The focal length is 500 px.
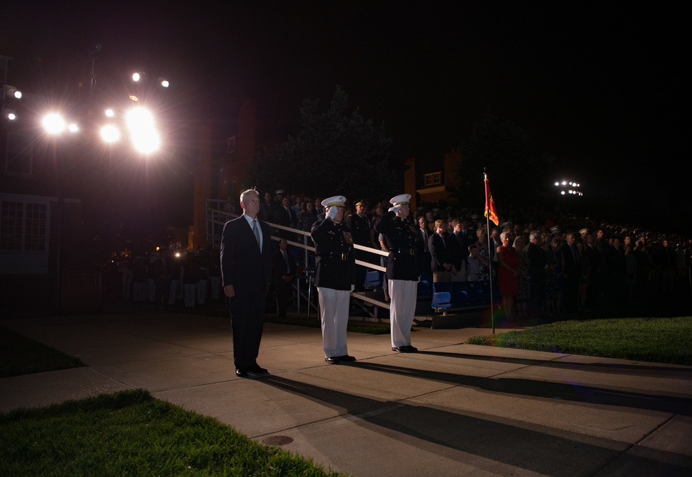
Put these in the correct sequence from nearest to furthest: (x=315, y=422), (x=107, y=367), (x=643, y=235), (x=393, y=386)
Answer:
(x=315, y=422), (x=393, y=386), (x=107, y=367), (x=643, y=235)

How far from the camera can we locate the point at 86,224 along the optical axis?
83.0 feet

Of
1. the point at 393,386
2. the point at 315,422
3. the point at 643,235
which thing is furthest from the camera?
the point at 643,235

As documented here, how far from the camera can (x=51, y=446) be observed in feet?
10.8

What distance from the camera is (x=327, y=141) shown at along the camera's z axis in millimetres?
25891

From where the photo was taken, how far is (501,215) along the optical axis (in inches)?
784

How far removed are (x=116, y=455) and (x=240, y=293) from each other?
2779mm

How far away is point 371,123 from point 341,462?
24530 millimetres

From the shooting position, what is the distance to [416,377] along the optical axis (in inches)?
213

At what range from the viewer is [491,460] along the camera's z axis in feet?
10.2

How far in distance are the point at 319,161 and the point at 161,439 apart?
2300 centimetres

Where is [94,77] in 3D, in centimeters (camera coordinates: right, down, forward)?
(-739, -474, 1468)

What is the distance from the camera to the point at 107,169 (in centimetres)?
2769

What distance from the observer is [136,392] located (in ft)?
15.1

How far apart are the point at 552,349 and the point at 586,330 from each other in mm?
2086

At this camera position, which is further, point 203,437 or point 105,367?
point 105,367

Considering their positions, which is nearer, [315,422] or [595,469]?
[595,469]

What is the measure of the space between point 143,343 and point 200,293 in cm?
1125

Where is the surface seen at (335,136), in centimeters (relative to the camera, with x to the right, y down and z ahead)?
(-55, -525, 2580)

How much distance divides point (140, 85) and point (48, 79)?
30.1 ft

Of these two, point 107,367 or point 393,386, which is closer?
point 393,386

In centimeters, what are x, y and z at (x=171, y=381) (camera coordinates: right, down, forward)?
(-184, 151, 527)

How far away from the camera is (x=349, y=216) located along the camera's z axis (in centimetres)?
1331
